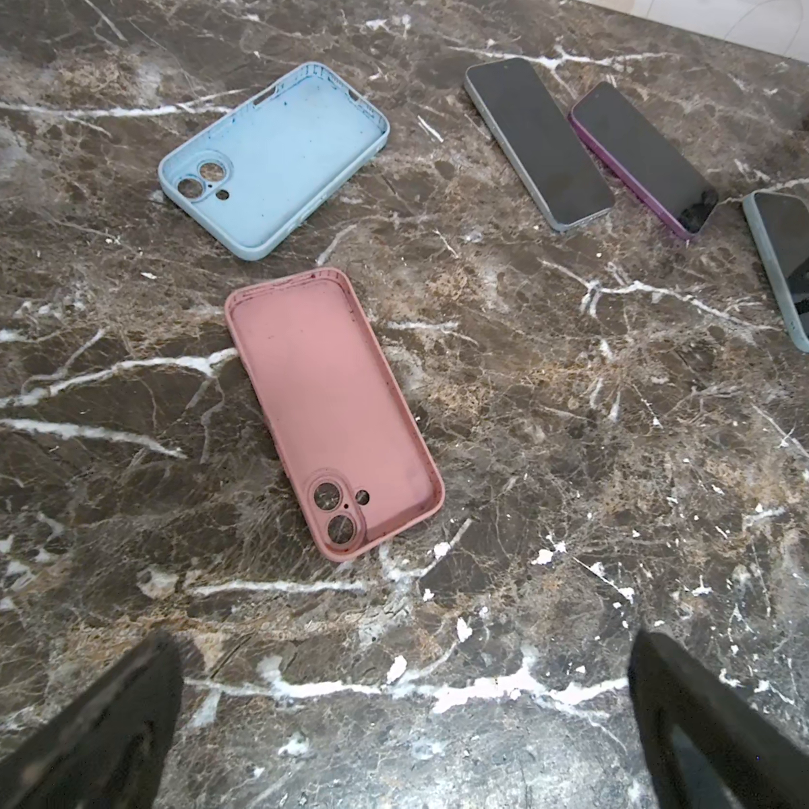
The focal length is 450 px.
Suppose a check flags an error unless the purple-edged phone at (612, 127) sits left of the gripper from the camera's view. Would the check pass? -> no
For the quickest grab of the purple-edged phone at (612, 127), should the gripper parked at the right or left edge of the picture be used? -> right
